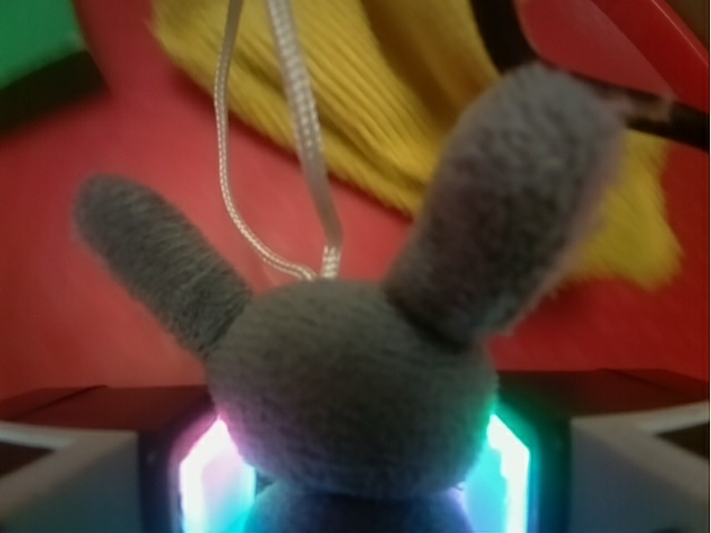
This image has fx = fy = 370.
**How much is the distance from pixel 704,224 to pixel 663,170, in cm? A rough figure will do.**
2 centimetres.

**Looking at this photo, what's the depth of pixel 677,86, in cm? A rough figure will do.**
11 centimetres.

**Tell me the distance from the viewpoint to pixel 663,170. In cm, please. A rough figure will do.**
10 centimetres.

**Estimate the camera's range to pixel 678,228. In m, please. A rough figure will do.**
0.10 metres.

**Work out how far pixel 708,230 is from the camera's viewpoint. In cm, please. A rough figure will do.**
10 centimetres.

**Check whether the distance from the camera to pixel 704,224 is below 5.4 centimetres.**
No.

